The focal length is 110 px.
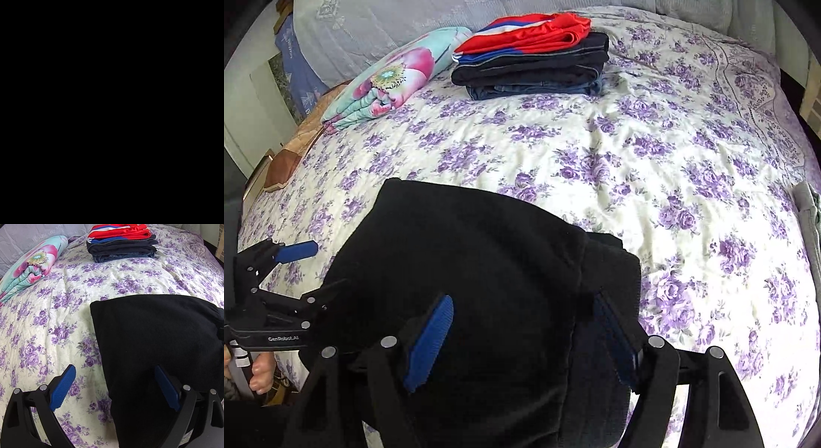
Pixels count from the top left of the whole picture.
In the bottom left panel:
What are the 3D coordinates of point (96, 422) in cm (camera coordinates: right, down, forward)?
(-2.5, 12.7, 11.6)

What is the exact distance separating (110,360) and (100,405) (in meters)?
0.070

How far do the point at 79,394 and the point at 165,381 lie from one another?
0.126m

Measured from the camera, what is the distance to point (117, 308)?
0.539 feet

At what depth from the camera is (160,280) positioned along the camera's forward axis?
23.0cm

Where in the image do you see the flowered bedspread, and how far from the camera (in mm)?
(51, 330), 193 mm

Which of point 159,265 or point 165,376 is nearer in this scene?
point 165,376

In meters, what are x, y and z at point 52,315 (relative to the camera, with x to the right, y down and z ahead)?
(-0.135, -0.047, 0.211)

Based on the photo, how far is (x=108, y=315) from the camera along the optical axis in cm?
16.7

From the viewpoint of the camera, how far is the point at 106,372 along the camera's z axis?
0.441 feet

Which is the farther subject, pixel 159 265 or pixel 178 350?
pixel 159 265

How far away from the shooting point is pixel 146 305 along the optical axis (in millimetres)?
150

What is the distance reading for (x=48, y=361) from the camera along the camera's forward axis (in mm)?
165

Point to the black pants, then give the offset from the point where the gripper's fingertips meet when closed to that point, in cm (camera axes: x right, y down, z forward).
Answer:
(159,341), offset (5.6, -3.0, -0.8)

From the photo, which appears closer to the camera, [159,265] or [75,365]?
[75,365]

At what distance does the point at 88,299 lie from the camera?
221mm

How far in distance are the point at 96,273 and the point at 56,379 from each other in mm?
295

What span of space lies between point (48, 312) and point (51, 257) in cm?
30.3

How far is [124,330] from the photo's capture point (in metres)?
0.142
